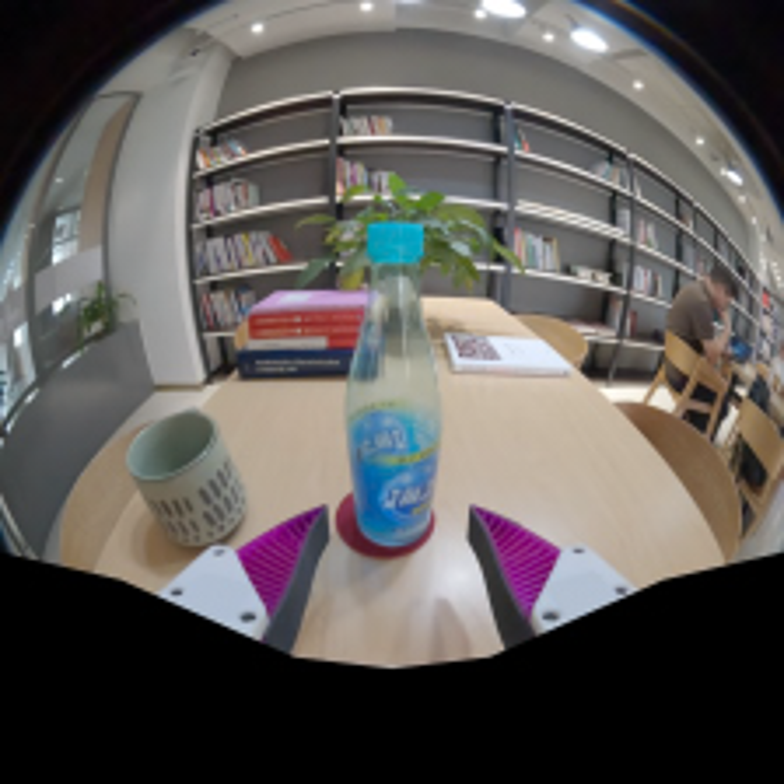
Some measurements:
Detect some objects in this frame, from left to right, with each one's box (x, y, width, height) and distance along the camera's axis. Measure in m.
green ceramic cup: [126, 410, 119, 136], 0.247 m
book: [234, 346, 120, 32], 0.488 m
book: [248, 322, 112, 21], 0.482 m
book: [252, 290, 119, 28], 0.494 m
book: [256, 308, 108, 21], 0.472 m
book: [266, 234, 28, 28], 1.837 m
green potted plant: [298, 175, 227, 115], 0.571 m
red round coaster: [336, 494, 98, 66], 0.236 m
plastic bottle: [346, 224, 95, 326], 0.166 m
book: [444, 332, 126, 46], 0.552 m
wooden chair: [514, 315, 74, 53], 0.959 m
book: [542, 238, 18, 35], 1.756 m

